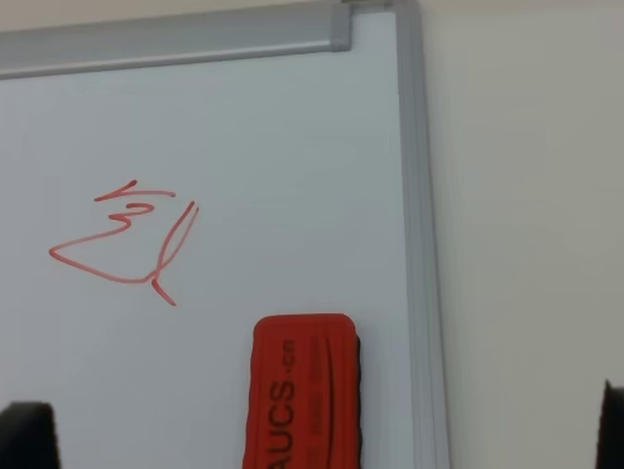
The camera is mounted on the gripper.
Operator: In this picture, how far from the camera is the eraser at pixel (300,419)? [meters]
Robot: 0.391
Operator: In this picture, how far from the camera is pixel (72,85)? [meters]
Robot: 0.576
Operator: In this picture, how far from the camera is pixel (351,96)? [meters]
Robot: 0.531
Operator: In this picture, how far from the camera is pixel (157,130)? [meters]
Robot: 0.541
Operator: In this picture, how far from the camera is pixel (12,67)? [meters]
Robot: 0.592
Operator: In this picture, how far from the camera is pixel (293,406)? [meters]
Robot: 0.396
